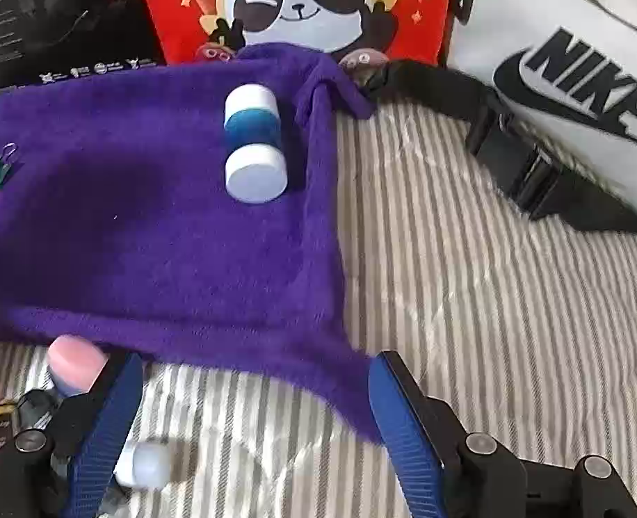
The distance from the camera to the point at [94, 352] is 7.1 in.
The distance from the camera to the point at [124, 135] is 11.5 in.
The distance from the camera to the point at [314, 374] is 7.2 in.
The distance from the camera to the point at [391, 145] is 11.3 in.
